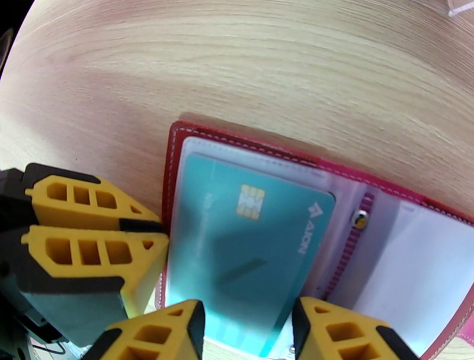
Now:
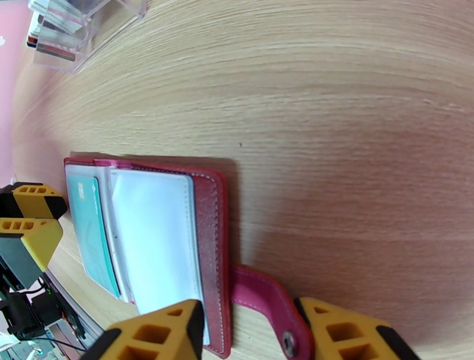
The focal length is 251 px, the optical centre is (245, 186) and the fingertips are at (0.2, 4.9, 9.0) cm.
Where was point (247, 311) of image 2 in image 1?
[459, 341]
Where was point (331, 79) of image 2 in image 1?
out of view
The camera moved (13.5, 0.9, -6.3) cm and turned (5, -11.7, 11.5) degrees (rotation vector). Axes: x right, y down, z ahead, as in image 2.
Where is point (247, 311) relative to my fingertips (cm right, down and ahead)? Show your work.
Same point in image 1: (459, 341)
Lens distortion: too large to triangulate
Estimated depth ~ 10.8 cm
Right of the camera ~ 0.1 cm
Down from the camera ~ 6.0 cm
Offset = (right, down, depth) - fingertips = (0.1, 6.0, 10.8) - (0.2, 4.9, 9.0) = (-0.1, 1.1, 1.8) cm
If I closed now, would that point be between the fingertips? maybe
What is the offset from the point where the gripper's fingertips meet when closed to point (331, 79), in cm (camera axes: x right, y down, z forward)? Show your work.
Same point in image 1: out of view, so can't triangulate
Estimated depth ~ 7.1 cm
Right of the camera ~ 2.8 cm
Down from the camera ~ -3.4 cm
Offset = (right, down, depth) - fingertips = (2.8, -3.4, 7.1) - (0.2, 4.9, 9.0) = (2.6, -8.3, -1.9) cm
If I closed now, would that point be between the fingertips? no
